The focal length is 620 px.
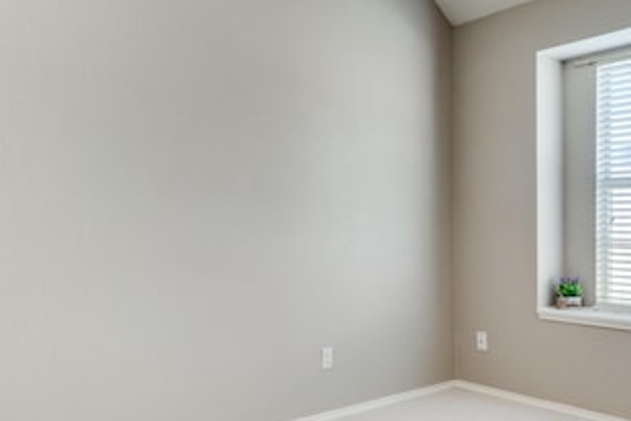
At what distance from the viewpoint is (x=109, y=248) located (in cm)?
272

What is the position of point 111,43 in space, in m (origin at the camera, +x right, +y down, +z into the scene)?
(-0.89, -0.73, 2.74)

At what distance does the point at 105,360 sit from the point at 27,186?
2.65 feet

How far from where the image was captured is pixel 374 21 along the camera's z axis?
3.82 meters

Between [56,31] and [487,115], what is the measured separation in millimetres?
2660

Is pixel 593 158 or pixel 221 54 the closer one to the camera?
pixel 221 54

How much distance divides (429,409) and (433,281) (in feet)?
2.82

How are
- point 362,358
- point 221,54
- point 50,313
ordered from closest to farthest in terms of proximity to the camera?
point 50,313, point 221,54, point 362,358

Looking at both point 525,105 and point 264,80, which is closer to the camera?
point 264,80

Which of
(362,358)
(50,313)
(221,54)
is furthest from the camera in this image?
(362,358)

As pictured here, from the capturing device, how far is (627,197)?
3720 mm

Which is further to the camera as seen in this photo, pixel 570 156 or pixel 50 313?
pixel 570 156

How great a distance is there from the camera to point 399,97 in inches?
156

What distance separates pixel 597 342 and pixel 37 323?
2.91 m

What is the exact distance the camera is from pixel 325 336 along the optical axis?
3.53 meters

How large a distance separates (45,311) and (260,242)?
1106mm

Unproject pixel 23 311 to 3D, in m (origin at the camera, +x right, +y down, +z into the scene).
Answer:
(-1.17, 0.41, 2.49)

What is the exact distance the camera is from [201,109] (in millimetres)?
3022

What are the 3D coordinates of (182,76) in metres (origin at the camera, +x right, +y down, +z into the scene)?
(-0.63, -0.63, 2.96)

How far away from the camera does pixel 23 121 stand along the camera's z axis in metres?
2.50

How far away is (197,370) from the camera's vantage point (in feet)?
9.84

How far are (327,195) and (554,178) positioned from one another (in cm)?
150

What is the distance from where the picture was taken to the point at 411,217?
401cm
